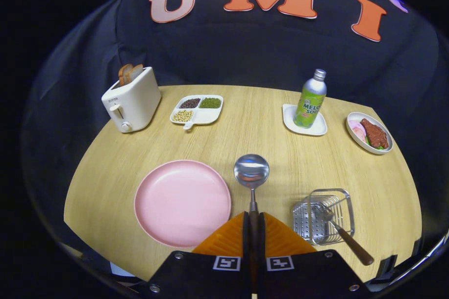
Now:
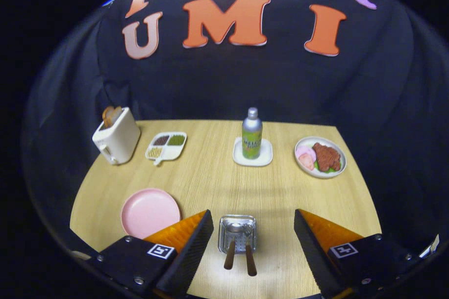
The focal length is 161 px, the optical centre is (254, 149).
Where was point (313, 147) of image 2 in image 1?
[361, 123]
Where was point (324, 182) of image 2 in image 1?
[377, 158]
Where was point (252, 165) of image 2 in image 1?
[308, 134]
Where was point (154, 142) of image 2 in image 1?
[181, 105]
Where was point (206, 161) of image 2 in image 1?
[252, 128]
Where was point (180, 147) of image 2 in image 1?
[216, 110]
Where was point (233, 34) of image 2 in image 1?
[283, 4]
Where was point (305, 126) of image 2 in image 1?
[345, 103]
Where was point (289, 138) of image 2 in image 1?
[335, 112]
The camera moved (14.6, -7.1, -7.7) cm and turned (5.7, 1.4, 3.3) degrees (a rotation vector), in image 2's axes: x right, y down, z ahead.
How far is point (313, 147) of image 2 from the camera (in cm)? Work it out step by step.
Match in image 1: (361, 123)
Lens distortion: too large to triangulate
Estimated depth ≈ 56.6 cm
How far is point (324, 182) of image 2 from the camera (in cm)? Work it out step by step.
Match in image 1: (377, 158)
Lens distortion: too large to triangulate
Estimated depth ≈ 47.8 cm
